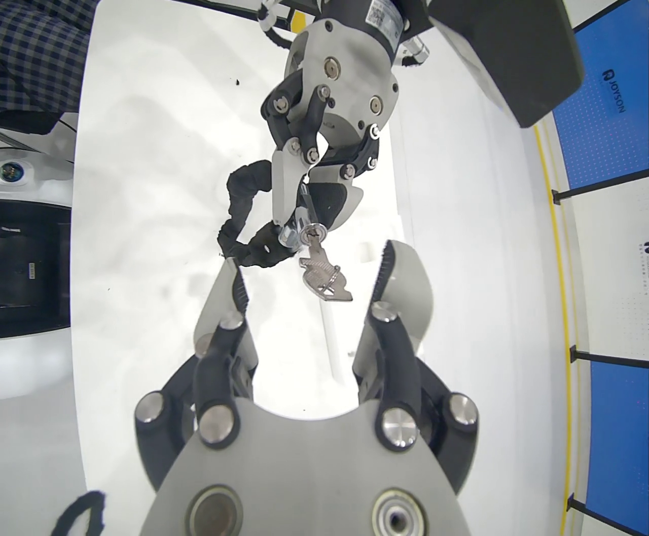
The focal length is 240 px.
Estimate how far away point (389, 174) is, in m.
0.57
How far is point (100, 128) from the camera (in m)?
0.35
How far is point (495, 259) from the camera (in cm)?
171.8
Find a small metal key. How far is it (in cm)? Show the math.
Location: (325, 279)
Edge pixels: (305, 284), (332, 265)
Span in pixels = √((332 − 305)² + (284 − 265)²) = 33 px
Actual span ≈ 1.9 cm
Distance = focal length × actual span ÷ span in pixels = 240 × 1.9 ÷ 33 = 13.8 cm
